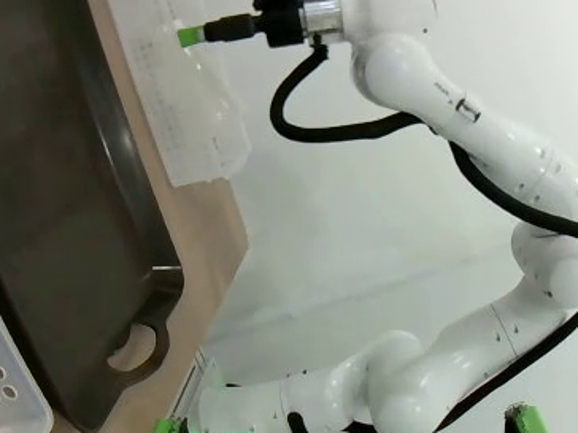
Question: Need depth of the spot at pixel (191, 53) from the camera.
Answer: 70.9 centimetres.

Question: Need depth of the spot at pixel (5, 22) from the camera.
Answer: 44.5 centimetres.

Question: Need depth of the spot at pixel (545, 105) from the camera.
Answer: 123.8 centimetres.

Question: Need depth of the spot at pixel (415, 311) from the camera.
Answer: 140.2 centimetres.

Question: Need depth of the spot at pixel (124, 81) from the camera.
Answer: 66.7 centimetres.

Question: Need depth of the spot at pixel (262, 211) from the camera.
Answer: 134.7 centimetres.

